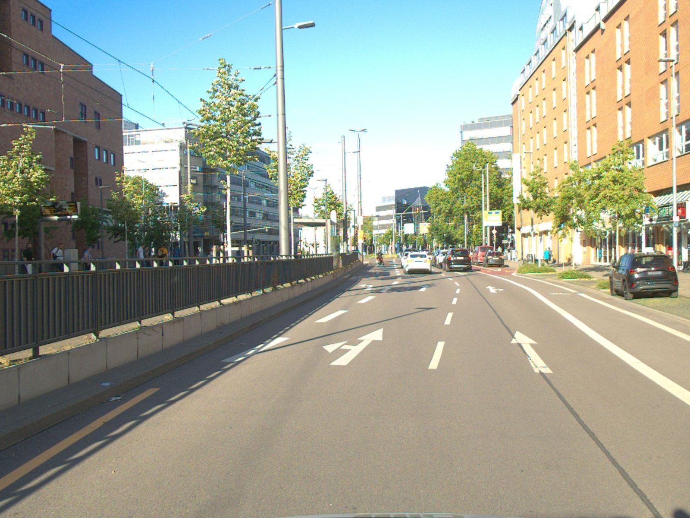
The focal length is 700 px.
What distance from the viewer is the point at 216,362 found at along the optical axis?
35.1ft

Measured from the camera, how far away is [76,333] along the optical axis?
8.21 metres

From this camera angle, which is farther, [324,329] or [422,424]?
[324,329]

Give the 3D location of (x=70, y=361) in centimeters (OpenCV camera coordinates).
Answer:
(-302, 107, 779)

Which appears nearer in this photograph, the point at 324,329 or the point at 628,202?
the point at 324,329

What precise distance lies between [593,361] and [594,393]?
2.74 meters

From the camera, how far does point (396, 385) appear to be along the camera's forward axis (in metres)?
8.77

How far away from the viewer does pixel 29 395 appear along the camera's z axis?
22.7ft

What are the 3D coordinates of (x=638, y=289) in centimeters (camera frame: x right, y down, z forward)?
(1010, 100, 2362)

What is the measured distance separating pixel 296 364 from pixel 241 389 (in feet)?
6.17

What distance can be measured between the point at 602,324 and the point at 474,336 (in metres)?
4.24

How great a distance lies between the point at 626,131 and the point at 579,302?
92.9 feet

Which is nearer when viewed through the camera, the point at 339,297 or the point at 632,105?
the point at 339,297

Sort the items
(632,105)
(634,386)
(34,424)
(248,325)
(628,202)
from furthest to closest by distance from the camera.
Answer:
(632,105), (628,202), (248,325), (634,386), (34,424)

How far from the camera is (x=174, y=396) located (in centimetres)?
811

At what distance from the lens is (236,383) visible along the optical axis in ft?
29.4

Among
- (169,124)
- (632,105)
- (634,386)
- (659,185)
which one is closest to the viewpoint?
(634,386)

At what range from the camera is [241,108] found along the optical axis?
17.8m

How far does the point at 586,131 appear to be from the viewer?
56.5 m

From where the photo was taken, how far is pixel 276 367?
10083 millimetres

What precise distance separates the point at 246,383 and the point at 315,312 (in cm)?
1024

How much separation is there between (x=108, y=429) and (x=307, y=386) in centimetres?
278

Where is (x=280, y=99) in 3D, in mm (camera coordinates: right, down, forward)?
(-2195, -5125, 23666)
